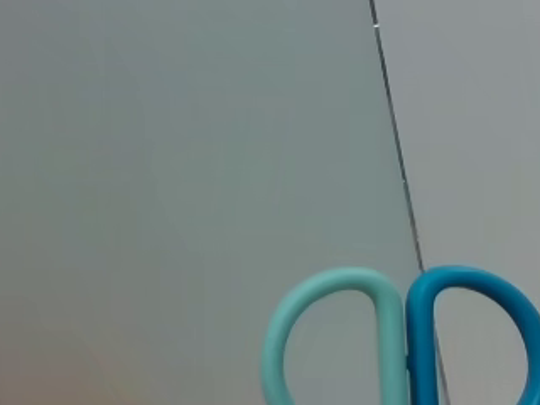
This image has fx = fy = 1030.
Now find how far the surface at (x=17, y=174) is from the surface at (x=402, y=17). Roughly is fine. 15 inches
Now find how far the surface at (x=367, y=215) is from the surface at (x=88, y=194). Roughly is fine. 11 inches
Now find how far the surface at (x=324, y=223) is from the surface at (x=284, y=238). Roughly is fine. 2 inches
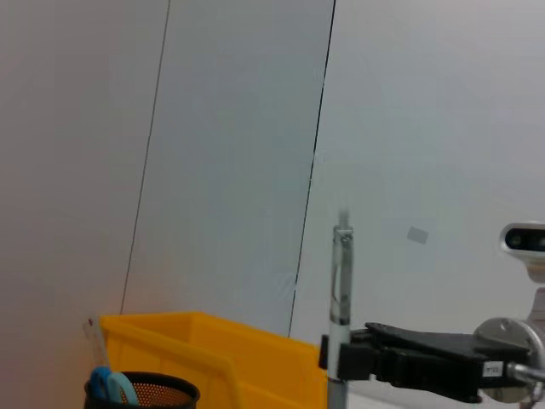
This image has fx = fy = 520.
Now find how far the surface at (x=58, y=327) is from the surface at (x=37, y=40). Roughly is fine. 10 inches
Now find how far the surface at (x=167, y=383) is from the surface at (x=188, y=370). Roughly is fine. 2 inches
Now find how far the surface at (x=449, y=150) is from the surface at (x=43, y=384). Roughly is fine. 26 inches
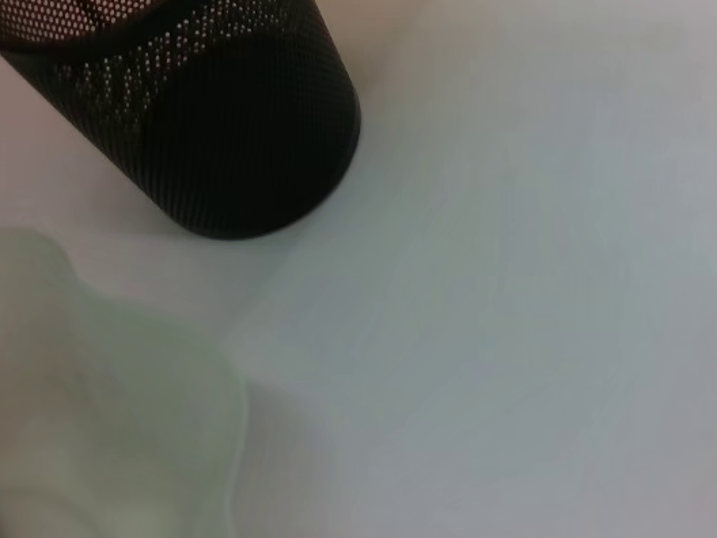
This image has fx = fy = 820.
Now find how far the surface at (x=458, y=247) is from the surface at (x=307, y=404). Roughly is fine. 3 inches
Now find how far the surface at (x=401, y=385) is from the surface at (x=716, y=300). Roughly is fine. 4 inches
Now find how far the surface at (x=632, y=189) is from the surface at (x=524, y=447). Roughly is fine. 3 inches
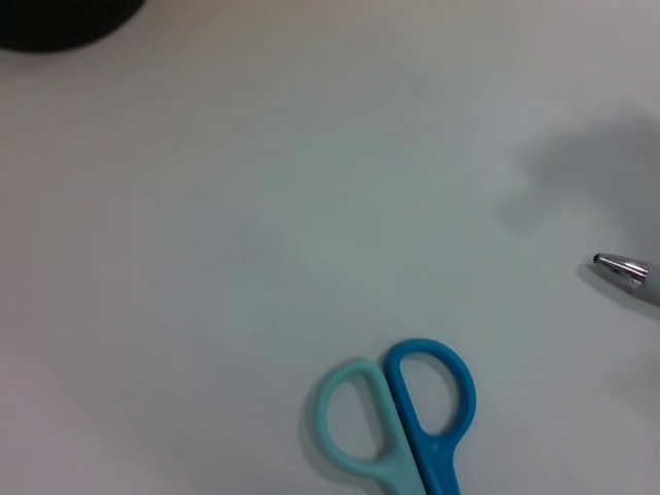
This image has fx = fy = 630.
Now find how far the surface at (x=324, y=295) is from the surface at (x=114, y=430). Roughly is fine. 3 inches
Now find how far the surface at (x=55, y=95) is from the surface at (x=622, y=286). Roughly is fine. 8 inches
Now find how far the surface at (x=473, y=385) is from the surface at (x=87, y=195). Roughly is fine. 5 inches
